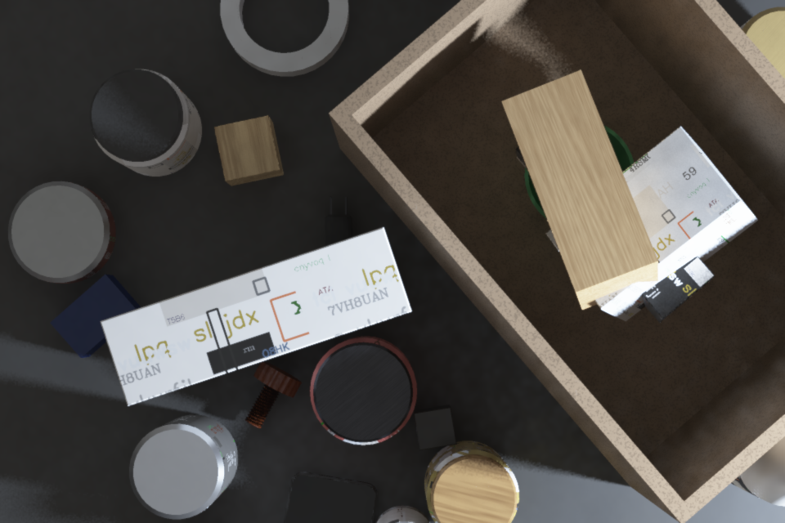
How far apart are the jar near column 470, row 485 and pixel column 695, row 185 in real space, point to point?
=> 0.29 meters
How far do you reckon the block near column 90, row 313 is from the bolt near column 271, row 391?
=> 0.16 meters
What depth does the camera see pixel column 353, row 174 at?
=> 1.24 meters
